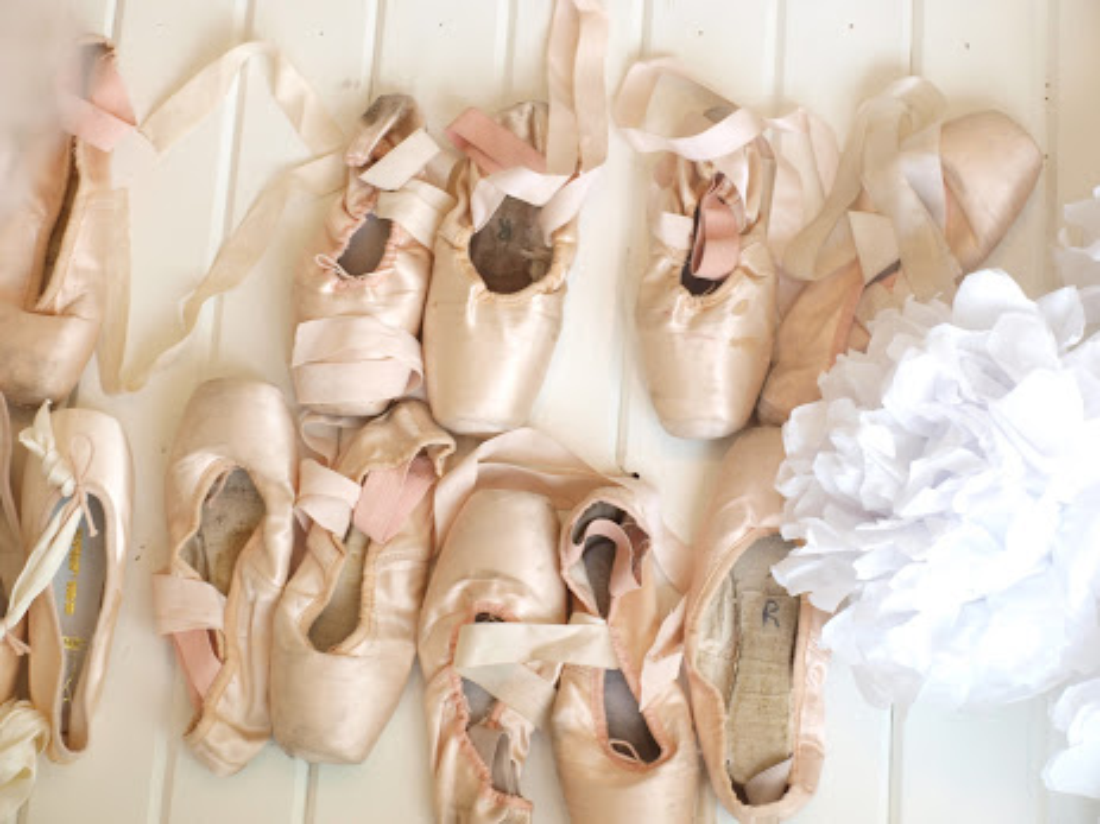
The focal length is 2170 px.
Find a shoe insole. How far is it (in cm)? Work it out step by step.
Pixel: (761, 663)
Edge pixels: (756, 775), (766, 537)
Span in pixels = sqrt((766 - 756)**2 + (775 - 537)**2) = 238 px
Actual span ~ 13.4 cm
Distance = focal length * actual span / span in pixels = 2170 * 13.4 / 238 = 122.2 cm
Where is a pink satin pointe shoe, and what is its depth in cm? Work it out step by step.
Pixel: (229, 561)
Edge pixels: (219, 770), (234, 381)
Span in pixels = sqrt((234 - 219)**2 + (770 - 381)**2) = 389 px
Actual span ~ 22.6 cm
Distance = focal length * actual span / span in pixels = 2170 * 22.6 / 389 = 126.1 cm
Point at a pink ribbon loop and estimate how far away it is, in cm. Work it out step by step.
Pixel: (718, 231)
Edge pixels: (711, 279), (723, 176)
Span in pixels = sqrt((723 - 711)**2 + (279 - 176)**2) = 104 px
Actual span ~ 5.9 cm
Distance = focal length * actual span / span in pixels = 2170 * 5.9 / 104 = 123.1 cm
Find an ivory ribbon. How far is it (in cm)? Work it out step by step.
Pixel: (253, 219)
Edge pixels: (112, 393), (293, 67)
Span in pixels = sqrt((293 - 112)**2 + (393 - 67)**2) = 373 px
Actual span ~ 22.9 cm
Distance = focal length * actual span / span in pixels = 2170 * 22.9 / 373 = 133.2 cm
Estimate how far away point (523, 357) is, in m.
1.24
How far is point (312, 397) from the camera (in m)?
1.25
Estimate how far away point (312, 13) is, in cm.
135.8
